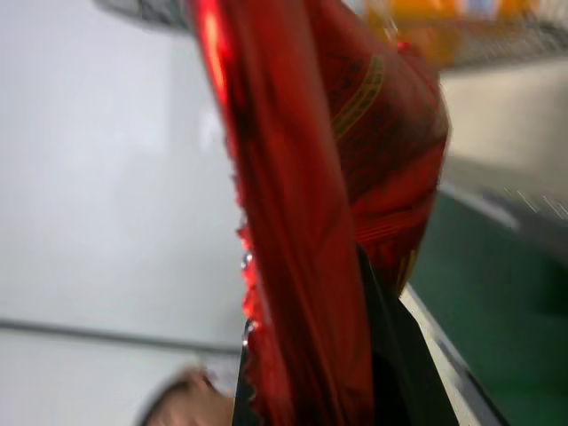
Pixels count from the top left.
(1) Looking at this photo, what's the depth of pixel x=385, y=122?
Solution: ~84 mm.
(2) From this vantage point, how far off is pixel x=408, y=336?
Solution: ~65 mm.
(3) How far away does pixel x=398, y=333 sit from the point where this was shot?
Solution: ~65 mm.
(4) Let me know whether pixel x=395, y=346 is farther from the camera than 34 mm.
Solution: Yes.
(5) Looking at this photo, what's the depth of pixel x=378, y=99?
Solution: ~80 mm.
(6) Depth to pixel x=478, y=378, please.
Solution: ~188 mm.
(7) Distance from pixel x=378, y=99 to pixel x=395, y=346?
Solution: ~53 mm.
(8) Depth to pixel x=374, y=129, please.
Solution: ~84 mm.
